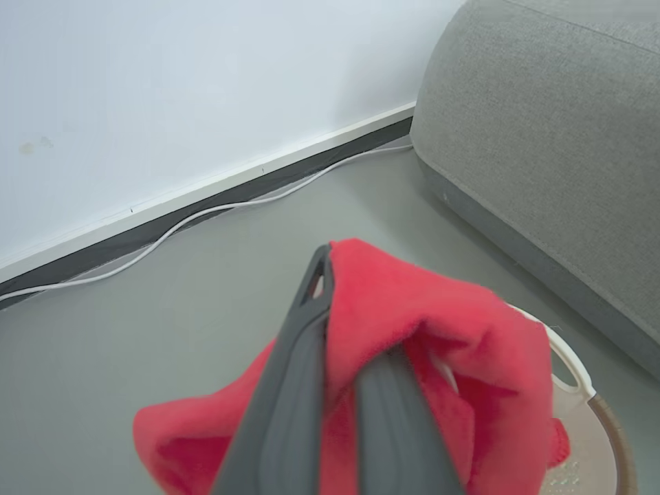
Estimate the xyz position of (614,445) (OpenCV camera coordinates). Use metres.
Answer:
(0.204, 0.142, 0.233)

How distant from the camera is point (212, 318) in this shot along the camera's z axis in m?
0.415

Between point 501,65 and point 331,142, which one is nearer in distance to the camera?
point 501,65

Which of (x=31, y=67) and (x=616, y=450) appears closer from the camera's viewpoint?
(x=616, y=450)

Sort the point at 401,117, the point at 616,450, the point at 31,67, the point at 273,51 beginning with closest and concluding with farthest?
the point at 616,450
the point at 31,67
the point at 273,51
the point at 401,117

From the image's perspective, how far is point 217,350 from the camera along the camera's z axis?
392 mm

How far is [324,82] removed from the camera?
0.484 metres

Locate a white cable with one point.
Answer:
(196, 215)

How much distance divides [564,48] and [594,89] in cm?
4.7

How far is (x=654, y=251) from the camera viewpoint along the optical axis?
279mm

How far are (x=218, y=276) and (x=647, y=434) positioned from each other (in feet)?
1.722

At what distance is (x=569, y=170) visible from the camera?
31.1cm

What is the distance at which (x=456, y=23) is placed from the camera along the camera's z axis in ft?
1.205

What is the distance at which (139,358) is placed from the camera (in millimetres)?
382

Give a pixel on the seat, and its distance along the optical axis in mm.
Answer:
(608, 172), 284 mm

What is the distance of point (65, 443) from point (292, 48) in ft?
1.690

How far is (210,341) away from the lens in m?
0.398

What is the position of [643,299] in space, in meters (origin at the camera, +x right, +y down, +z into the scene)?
(0.289, 0.048, 0.302)

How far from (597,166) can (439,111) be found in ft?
0.610
